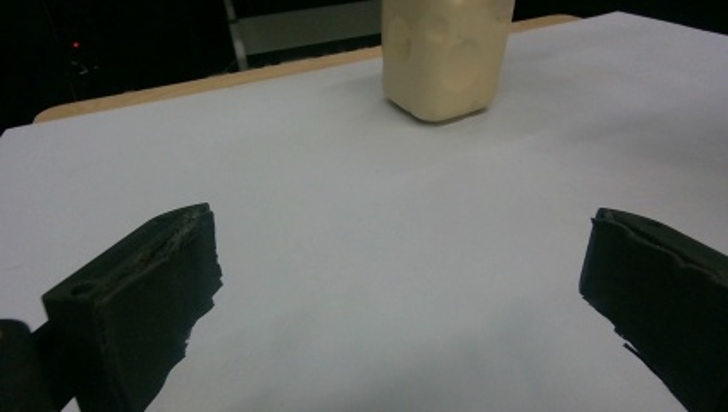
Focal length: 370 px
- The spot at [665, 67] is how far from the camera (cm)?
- 40.1 cm
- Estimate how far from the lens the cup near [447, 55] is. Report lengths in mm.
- 271 mm
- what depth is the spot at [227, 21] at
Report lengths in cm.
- 148.5 cm
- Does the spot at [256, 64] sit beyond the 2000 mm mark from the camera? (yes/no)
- no
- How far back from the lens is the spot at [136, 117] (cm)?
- 34.0 cm
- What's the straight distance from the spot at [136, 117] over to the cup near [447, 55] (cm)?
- 28.0 cm
